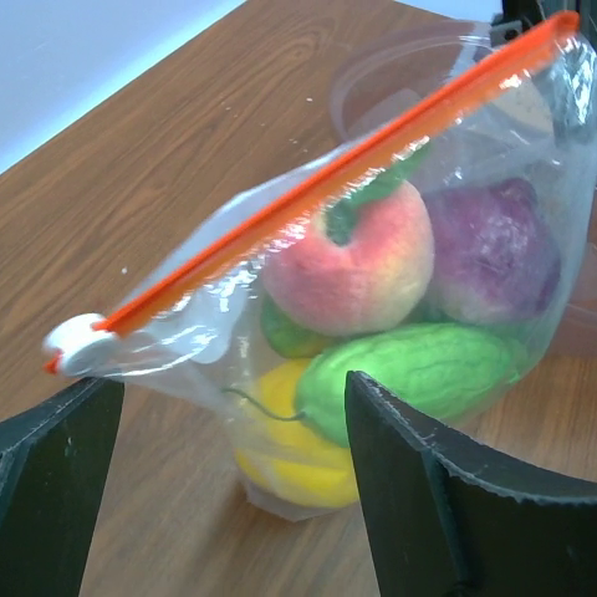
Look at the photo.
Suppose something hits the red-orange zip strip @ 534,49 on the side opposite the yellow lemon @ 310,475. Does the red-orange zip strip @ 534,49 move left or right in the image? left
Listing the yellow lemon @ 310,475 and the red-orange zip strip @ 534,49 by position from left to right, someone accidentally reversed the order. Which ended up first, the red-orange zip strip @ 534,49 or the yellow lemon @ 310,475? the red-orange zip strip
